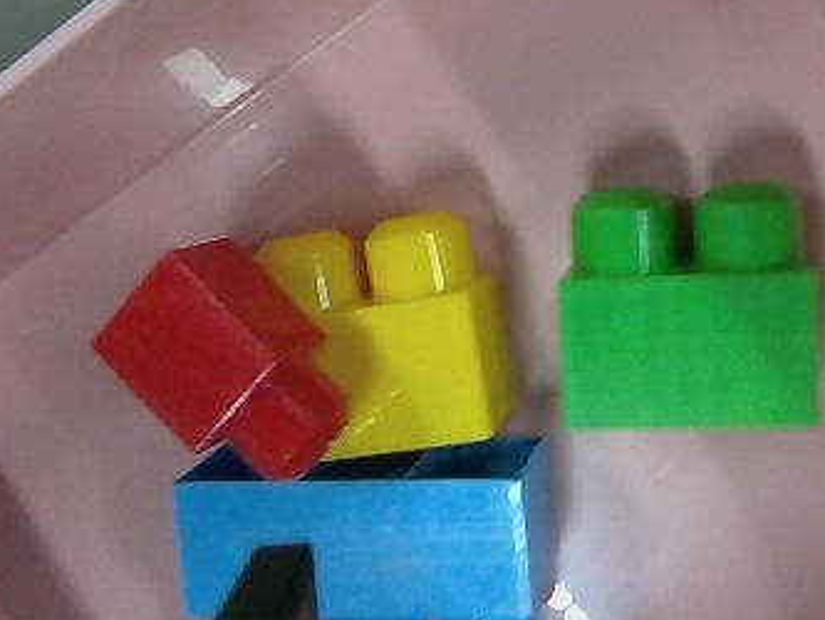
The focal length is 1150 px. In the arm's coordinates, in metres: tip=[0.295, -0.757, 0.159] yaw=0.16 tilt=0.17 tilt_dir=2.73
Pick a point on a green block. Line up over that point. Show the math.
Green block: pixel (677, 338)
Spot straight below the gripper: (698, 381)
Gap right in the picture ≈ -0.004 m
Gap up in the picture ≈ 0.011 m
Picture right, in the arm's axes = (cos(yaw), sin(yaw)) = (cos(0.16), sin(0.16)) = (0.987, 0.159)
Picture up, in the arm's axes = (-sin(yaw), cos(yaw)) = (-0.159, 0.987)
Move = gap right × picture right + gap up × picture up = -0.004 × (0.987, 0.159) + 0.011 × (-0.159, 0.987) = (-0.006, 0.010) m
New position = tip + move = (0.295, -0.757) + (-0.006, 0.010) = (0.289, -0.747) m
Distance to move = √((-0.006)² + 0.010²) = 0.012 m
Lined up to begin with (within 0.02 m)? 0.012 < 0.02, so yes
